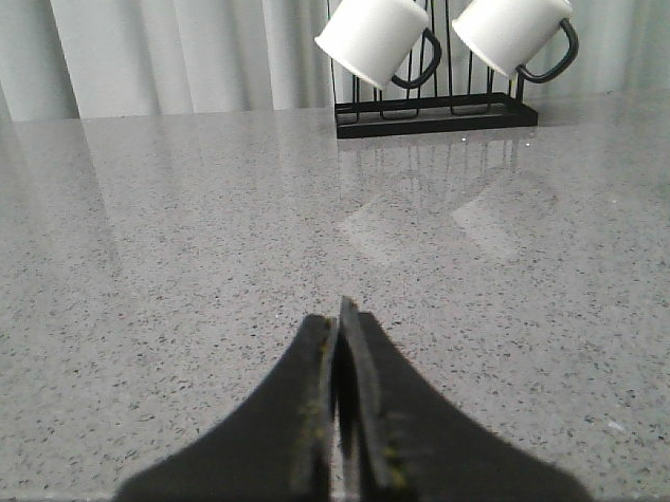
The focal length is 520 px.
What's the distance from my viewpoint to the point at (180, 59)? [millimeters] 726
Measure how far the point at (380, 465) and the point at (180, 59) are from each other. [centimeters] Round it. 76
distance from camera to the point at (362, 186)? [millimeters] 440
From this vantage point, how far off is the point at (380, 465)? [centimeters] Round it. 7
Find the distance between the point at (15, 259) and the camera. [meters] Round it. 0.36
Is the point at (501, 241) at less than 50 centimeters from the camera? Yes
